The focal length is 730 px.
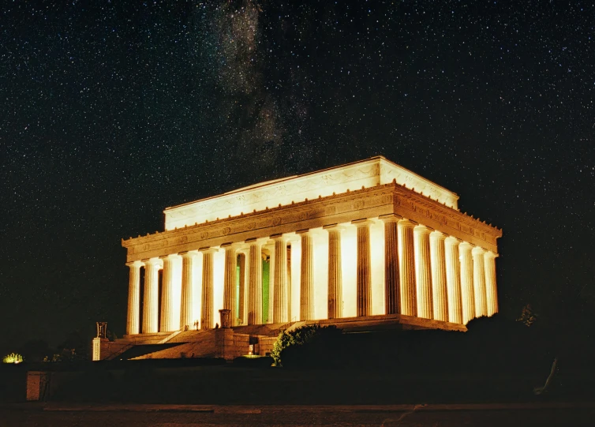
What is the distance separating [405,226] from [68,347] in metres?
34.1

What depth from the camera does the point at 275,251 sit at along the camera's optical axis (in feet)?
176

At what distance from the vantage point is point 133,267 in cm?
6500

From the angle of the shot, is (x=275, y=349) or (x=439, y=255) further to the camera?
(x=439, y=255)

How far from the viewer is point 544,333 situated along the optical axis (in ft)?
89.9

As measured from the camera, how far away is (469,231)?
5575 cm

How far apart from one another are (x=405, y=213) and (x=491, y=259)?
14.0 meters

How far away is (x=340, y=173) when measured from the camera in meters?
52.7

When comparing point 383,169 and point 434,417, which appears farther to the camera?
point 383,169

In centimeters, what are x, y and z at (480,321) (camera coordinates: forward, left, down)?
(3897, -975, 577)

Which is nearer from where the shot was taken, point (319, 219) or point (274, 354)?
point (274, 354)

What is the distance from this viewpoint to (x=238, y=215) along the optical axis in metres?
57.2

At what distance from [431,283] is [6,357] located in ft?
108

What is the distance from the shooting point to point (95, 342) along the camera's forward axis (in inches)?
2158

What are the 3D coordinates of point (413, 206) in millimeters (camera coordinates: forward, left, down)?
(49469, -7833, -481)

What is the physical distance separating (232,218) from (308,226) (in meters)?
7.50

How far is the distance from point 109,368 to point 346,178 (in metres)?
23.7

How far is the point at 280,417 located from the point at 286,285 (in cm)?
3247

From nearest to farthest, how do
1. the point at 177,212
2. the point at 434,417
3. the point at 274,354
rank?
the point at 434,417 → the point at 274,354 → the point at 177,212

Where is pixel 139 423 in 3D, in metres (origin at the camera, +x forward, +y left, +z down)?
(21.53, 4.67, 6.19)

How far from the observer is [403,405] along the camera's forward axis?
2045 centimetres

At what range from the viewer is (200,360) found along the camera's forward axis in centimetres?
4028

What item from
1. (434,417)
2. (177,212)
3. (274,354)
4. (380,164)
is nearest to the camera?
(434,417)
